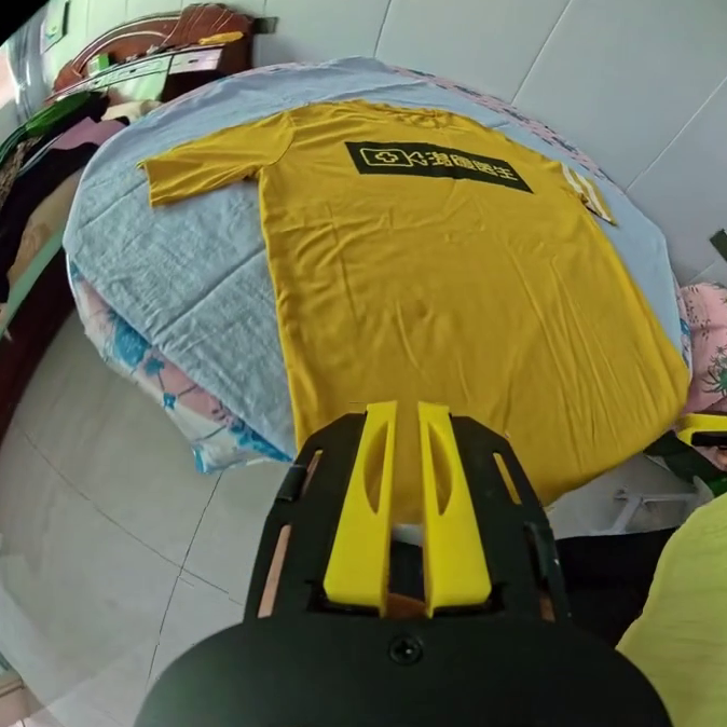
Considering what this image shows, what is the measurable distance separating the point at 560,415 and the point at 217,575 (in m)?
1.343

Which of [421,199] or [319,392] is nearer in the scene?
[319,392]

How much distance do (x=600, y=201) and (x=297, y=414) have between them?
1.026 m

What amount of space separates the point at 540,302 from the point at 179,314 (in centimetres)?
48.3

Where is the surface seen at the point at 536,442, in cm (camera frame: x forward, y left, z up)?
(30.4, -19.8, -8.7)

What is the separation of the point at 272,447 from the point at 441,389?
182mm

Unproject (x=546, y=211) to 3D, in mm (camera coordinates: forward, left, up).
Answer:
(550, -380, 346)

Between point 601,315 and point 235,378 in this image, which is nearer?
point 235,378

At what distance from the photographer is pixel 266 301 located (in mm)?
345

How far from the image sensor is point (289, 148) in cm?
50.2

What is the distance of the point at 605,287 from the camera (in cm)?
46.8

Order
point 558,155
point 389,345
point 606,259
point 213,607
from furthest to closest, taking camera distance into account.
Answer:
point 213,607 > point 558,155 > point 606,259 > point 389,345

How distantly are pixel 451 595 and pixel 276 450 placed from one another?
9.74 inches

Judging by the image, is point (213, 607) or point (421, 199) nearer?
point (421, 199)

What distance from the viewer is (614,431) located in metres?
0.327

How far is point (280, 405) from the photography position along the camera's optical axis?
0.948ft

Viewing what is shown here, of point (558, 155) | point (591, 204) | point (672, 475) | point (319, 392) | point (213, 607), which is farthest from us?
point (672, 475)

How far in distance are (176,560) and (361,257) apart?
1369mm

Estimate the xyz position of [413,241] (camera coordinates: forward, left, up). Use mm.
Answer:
(420, -68, 177)

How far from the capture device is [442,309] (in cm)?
37.0

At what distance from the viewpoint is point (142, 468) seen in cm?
114.1

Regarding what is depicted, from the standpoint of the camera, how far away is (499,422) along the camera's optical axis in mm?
308

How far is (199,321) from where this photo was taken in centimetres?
32.0
